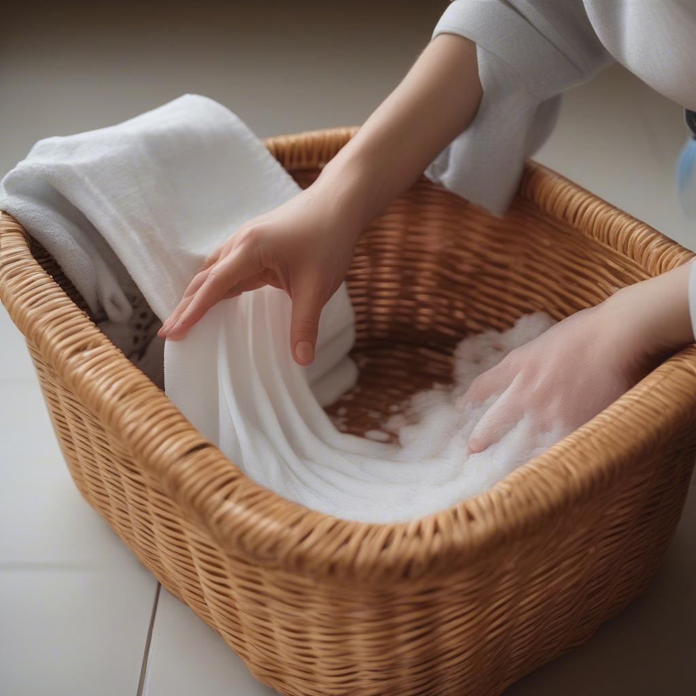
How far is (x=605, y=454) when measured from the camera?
0.52 m

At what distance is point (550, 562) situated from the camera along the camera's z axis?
1.89 ft

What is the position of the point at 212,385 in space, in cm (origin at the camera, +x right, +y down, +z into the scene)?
(-11, 3, 73)

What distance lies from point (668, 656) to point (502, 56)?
0.53m

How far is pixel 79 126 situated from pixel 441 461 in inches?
36.8

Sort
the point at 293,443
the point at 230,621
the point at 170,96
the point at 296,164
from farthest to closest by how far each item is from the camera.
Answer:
the point at 170,96 > the point at 296,164 > the point at 293,443 > the point at 230,621

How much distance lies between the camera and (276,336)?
2.57ft

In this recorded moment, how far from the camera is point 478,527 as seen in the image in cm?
48

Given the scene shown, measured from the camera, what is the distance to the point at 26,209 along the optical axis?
2.41 ft

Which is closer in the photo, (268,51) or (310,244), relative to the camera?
(310,244)

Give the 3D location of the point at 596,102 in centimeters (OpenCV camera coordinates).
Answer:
(43, -42, 149)

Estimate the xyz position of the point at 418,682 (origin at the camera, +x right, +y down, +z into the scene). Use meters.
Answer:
(0.05, 0.23, 0.59)

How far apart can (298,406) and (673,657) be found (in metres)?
0.38

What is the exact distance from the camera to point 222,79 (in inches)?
59.8

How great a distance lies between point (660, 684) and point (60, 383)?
534mm

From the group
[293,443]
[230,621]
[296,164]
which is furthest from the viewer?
[296,164]

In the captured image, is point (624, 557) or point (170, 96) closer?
point (624, 557)

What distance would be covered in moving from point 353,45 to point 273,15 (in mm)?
192

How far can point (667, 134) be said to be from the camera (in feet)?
4.62

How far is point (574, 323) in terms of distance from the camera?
660 millimetres

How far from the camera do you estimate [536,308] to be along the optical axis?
2.87 feet

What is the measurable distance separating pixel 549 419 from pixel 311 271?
0.23 meters

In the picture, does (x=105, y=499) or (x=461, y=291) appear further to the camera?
(x=461, y=291)
